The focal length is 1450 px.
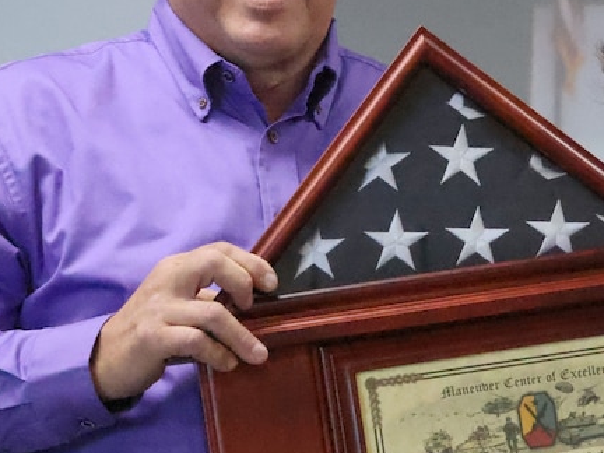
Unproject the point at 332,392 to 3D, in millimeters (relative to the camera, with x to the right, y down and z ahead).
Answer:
(26, 141, 1232)

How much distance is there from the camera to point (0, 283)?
1487 millimetres

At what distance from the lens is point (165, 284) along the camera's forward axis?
1.25 m

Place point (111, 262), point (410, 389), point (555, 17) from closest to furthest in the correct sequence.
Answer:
point (410, 389)
point (111, 262)
point (555, 17)

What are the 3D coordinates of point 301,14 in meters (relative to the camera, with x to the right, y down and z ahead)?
(0.00, -0.22, 1.52)

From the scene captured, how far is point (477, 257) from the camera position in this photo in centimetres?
125

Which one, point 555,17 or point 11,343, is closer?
point 11,343

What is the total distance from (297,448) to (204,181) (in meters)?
0.37

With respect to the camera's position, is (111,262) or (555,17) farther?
(555,17)

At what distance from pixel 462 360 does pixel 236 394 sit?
19cm

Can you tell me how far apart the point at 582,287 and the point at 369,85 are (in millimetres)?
521

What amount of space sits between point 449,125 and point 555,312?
0.19m

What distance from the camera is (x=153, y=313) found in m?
1.26

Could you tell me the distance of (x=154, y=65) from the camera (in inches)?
62.8

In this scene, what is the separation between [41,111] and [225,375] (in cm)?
44

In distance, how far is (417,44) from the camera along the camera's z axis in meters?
1.26

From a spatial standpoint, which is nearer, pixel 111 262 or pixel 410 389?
pixel 410 389

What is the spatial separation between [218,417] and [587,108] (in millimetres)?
1470

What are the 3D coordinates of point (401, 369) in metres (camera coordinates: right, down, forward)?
(0.09, 0.12, 1.23)

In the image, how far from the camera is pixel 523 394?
123cm

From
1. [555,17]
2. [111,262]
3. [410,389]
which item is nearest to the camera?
[410,389]

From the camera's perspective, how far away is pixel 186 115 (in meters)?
1.55

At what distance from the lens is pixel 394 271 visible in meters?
1.24
